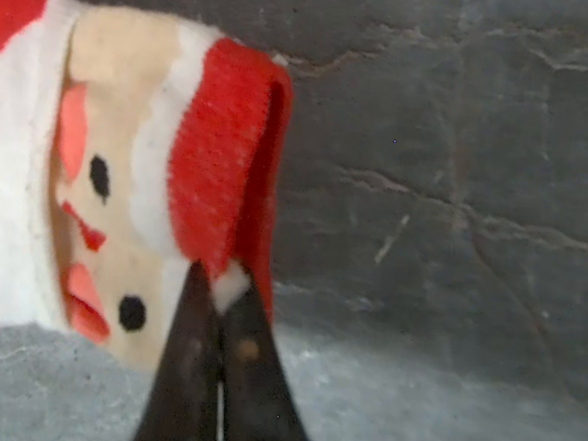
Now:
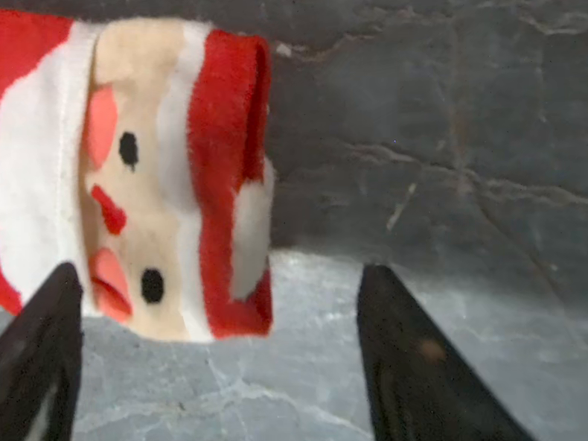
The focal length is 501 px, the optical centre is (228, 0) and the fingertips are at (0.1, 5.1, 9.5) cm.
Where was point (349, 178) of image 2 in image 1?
[338, 205]
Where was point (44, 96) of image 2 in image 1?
[12, 86]
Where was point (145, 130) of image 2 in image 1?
[119, 160]
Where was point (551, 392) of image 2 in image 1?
out of view
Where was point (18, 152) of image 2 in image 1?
out of view
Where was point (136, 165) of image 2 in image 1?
[107, 198]
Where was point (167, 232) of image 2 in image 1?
[151, 262]
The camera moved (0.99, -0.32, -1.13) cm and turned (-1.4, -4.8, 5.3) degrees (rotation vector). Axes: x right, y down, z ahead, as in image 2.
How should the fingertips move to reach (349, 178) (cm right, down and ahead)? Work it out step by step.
In image 1: (338, 205)
Lens distortion: small
Without the rotation = (338, 205) rotated by (1.4, 4.8, -5.3) degrees = (400, 182)
Disparity in x = 400 − 349 = 51 px
Pixels from centre = 400 − 228 = 172 px
Depth = (focal length × move right − pixels from centre × move ahead) ÷ disparity = (501 × 0.99 − 172 × (-1.13)) ÷ 51 = (495.99 − (-194.36)) ÷ 51 = 690.35 ÷ 51 = 13.5 cm
Right of the camera ≈ 3.3 cm
Down from the camera ≈ 4.5 cm
Offset = (right, down, depth) − fingertips = (3.3, 4.5, 13.5) − (0.1, 5.1, 9.5) = (3.2, -0.6, 4.0) cm
Is that point where the fingertips would close? no
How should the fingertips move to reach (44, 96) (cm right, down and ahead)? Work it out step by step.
In image 1: (12, 86)
Lens distortion: small
Without the rotation = (12, 86) rotated by (1.4, 4.8, -5.3) degrees = (69, 88)
Disparity in x = 69 − 44 = 25 px
Pixels from centre = 69 − 228 = -159 px
Depth = (focal length × move right − pixels from centre × move ahead) ÷ disparity = (501 × 0.99 − (-159) × (-1.13)) ÷ 25 = (495.99 − 179.67) ÷ 25 = 316.32 ÷ 25 = 12.7 cm
Right of the camera ≈ -4.6 cm
Down from the camera ≈ 2.2 cm
Offset = (right, down, depth) − fingertips = (-4.6, 2.2, 12.7) − (0.1, 5.1, 9.5) = (-4.7, -2.9, 3.2) cm
Is that point where the fingertips would close? no
